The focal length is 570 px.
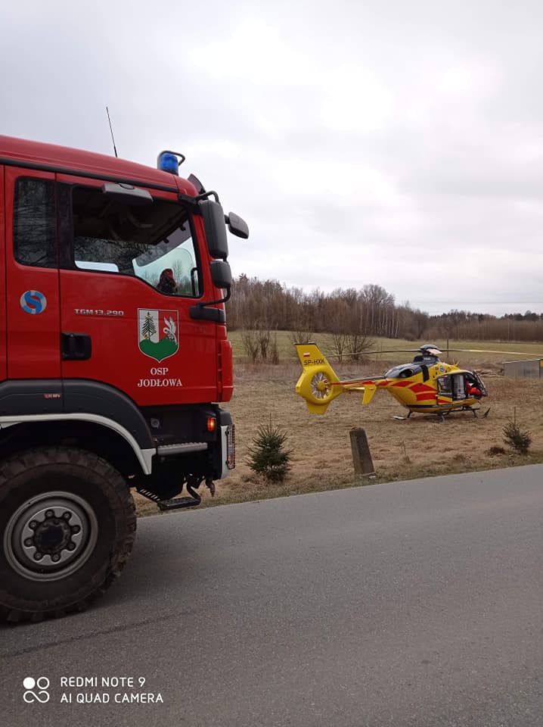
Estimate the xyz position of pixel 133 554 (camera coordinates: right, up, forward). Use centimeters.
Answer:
(-119, -165, 492)

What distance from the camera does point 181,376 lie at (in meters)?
4.23

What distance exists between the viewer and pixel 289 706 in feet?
9.02

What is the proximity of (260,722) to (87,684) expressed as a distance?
953mm

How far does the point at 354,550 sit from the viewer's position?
16.2 ft

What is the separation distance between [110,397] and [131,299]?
2.27 ft

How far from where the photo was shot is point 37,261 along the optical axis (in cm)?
365

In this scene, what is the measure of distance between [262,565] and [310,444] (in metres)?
8.43

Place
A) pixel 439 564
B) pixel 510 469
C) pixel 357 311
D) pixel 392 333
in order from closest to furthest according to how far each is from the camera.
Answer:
pixel 439 564, pixel 510 469, pixel 357 311, pixel 392 333

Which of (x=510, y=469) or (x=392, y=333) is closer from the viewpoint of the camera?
(x=510, y=469)

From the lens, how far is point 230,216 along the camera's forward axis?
15.3 ft

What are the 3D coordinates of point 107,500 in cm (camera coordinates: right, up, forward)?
(-109, -91, 380)

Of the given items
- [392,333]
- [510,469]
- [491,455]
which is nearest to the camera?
[510,469]

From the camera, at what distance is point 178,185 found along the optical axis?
169 inches

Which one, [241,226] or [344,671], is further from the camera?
[241,226]

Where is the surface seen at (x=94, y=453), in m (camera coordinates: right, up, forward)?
(-1.29, -0.66, 4.18)

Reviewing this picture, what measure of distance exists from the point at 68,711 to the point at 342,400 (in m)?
20.5

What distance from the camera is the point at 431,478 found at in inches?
310

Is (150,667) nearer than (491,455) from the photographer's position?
Yes

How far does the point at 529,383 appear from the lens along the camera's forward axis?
2769 cm

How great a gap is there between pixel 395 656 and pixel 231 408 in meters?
16.8

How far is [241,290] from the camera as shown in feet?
183

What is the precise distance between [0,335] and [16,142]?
49.9 inches
